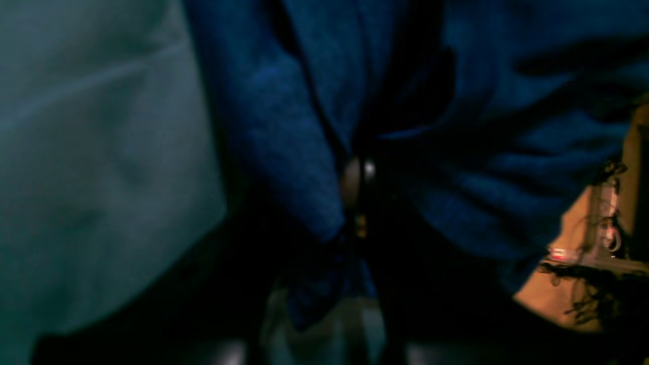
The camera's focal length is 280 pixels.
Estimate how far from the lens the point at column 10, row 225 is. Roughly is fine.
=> approx. 9 centimetres
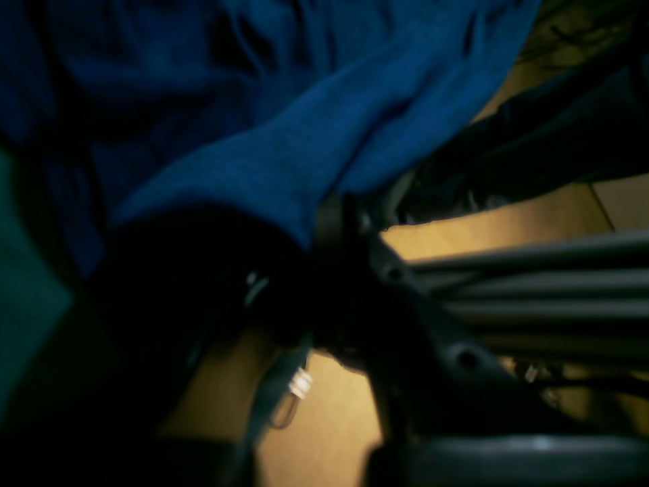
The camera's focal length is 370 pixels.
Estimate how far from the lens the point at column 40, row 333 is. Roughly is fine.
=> approx. 14 centimetres
